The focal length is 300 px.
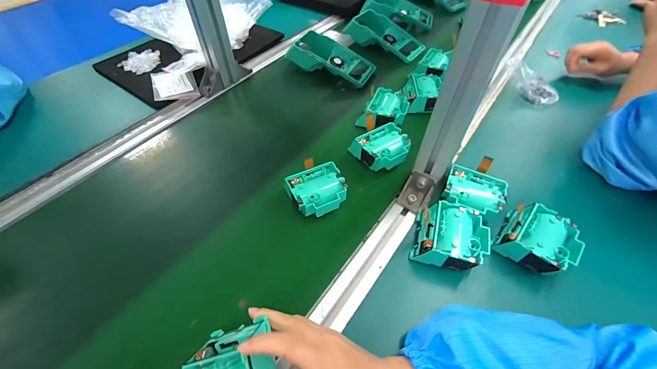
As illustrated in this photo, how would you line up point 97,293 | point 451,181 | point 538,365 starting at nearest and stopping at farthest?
point 538,365
point 451,181
point 97,293

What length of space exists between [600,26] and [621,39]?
0.229ft

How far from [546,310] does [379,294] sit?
0.629 ft

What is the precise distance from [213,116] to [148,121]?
111 mm

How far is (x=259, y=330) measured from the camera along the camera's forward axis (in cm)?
25.8

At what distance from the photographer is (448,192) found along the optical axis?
38.8cm

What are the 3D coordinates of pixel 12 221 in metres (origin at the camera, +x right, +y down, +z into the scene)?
(-0.431, 0.051, 0.406)

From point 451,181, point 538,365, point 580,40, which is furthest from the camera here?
point 580,40

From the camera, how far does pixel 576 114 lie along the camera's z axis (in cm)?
54.9

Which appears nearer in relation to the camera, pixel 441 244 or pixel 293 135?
pixel 441 244

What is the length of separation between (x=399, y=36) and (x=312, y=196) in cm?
52.1

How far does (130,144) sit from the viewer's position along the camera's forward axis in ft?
1.678

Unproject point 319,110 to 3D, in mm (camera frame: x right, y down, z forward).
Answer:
(-18, -151, 608)

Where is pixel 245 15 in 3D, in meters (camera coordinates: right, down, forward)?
(-0.188, -0.382, 0.671)

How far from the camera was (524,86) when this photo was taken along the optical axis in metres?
0.574

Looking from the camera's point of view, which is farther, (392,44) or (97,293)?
(392,44)

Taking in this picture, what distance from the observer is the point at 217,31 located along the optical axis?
0.528 meters

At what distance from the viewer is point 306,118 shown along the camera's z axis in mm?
602

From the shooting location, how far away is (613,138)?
1.334 ft

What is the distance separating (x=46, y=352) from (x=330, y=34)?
2.755 ft

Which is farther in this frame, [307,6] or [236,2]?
[307,6]

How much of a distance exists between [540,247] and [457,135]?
0.521ft

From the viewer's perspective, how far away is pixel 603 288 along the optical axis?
41.3 centimetres
